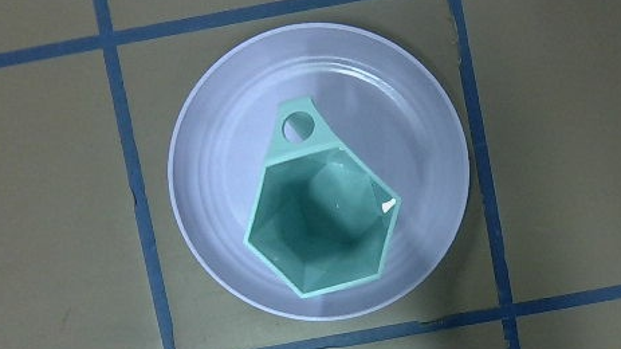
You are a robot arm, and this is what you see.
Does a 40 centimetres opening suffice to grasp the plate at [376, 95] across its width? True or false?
true
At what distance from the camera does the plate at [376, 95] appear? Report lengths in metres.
0.428
